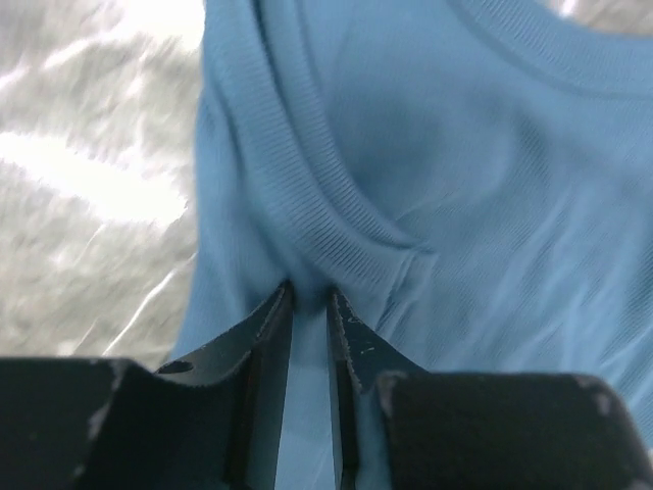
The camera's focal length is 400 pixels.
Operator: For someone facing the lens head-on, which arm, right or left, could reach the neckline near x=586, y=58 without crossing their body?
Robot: left
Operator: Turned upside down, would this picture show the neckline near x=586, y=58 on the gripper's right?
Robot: no
